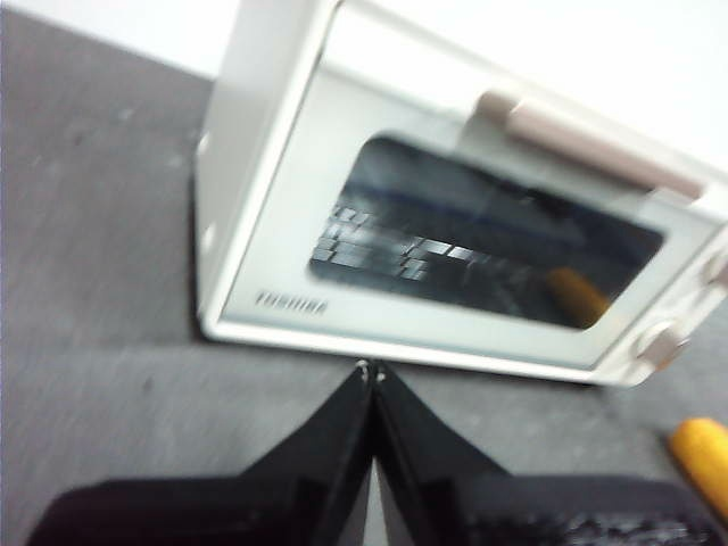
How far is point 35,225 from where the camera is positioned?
32.2 centimetres

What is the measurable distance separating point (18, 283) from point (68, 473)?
0.121m

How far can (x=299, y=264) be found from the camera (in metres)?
0.265

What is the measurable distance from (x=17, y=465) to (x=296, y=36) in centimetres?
20.5

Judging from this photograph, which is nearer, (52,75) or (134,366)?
(134,366)

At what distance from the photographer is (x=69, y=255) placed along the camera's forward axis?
1.028 ft

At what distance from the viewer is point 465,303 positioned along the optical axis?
31.9 centimetres

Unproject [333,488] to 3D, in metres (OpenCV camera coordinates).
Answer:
(-0.006, 0.032, 0.077)

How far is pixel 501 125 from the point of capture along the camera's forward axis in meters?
0.242

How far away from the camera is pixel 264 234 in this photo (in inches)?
9.76

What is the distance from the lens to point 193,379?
279 mm

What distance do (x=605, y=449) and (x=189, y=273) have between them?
33.0 cm

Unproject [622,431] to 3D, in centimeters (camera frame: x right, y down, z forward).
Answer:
(20.3, 12.8, 42.2)

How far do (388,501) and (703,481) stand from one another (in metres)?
0.399

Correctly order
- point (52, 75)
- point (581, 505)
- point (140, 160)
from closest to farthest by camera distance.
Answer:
point (581, 505) < point (140, 160) < point (52, 75)

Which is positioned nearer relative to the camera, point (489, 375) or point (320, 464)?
point (320, 464)

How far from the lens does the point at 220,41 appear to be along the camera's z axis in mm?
656

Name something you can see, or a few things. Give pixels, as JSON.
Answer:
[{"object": "oven", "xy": [455, 243]}]
